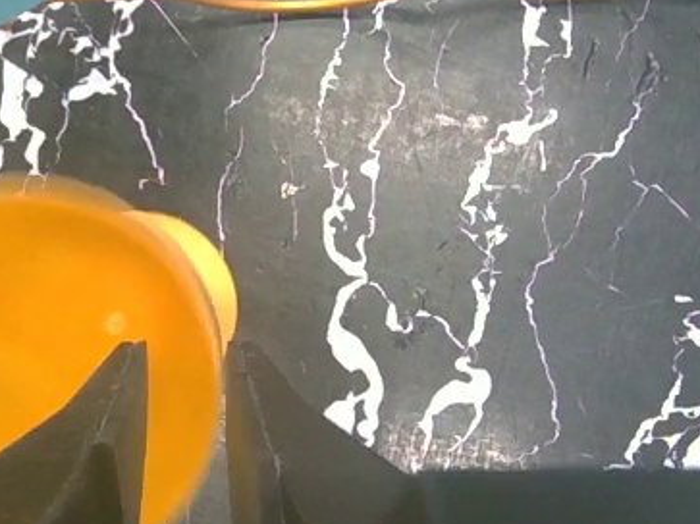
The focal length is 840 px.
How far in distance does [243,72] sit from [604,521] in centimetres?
29.7

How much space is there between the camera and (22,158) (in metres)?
0.314

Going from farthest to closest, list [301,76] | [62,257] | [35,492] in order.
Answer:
[301,76] > [62,257] > [35,492]

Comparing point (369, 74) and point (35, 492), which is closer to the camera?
point (35, 492)

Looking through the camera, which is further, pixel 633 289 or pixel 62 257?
pixel 633 289

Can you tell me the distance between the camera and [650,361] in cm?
33.7

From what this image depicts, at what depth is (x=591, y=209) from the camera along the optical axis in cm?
33.3

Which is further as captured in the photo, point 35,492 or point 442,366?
point 442,366

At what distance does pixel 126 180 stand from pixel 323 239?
80 millimetres

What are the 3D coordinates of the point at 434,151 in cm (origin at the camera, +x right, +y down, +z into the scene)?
(3.1, -4.2, 32.7)

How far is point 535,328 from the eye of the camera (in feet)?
1.093

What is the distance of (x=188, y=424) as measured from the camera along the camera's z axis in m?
0.163

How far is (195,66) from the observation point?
318mm

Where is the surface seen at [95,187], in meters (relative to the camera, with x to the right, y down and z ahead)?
(-0.100, -0.029, 0.317)

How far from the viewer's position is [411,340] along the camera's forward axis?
1.083 ft

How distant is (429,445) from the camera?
1.091ft

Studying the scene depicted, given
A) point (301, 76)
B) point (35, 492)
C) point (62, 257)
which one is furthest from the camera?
point (301, 76)

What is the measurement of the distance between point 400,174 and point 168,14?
10.9 centimetres

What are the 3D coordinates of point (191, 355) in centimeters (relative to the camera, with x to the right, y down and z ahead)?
(-3.1, 1.8, 16.2)

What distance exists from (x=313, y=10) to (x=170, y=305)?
191mm

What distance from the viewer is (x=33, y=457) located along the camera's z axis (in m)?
0.091

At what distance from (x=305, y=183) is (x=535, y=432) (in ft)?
0.421

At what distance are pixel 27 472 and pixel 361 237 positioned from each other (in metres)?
0.246
